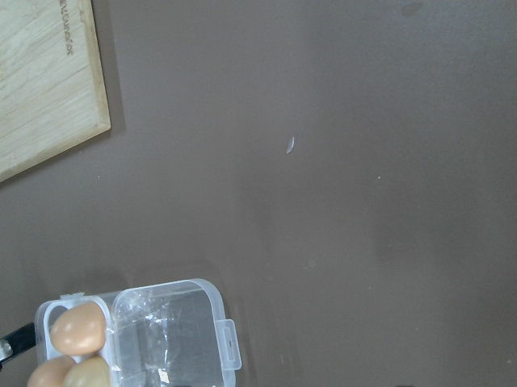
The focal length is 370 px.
- From the camera's view, the space between the egg at pixel <77, 332> and the lid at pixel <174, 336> lies on which side of the egg at pixel <77, 332>, left or right?
- Right
- If every pixel's x is replaced by image width minus x, does the egg at pixel <77, 332> then sit to the right or left of the lid?
- Right
